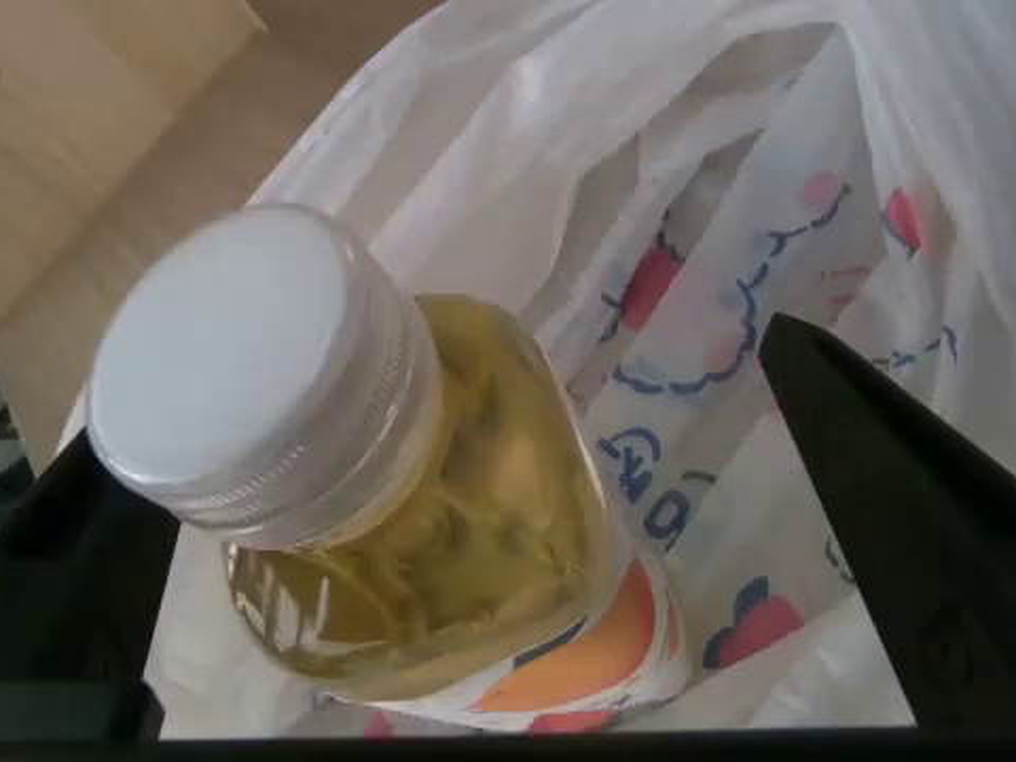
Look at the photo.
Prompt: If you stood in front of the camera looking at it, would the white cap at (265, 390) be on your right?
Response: Yes

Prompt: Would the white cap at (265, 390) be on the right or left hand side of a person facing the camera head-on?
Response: Right

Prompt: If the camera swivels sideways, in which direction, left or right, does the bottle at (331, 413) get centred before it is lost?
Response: Left

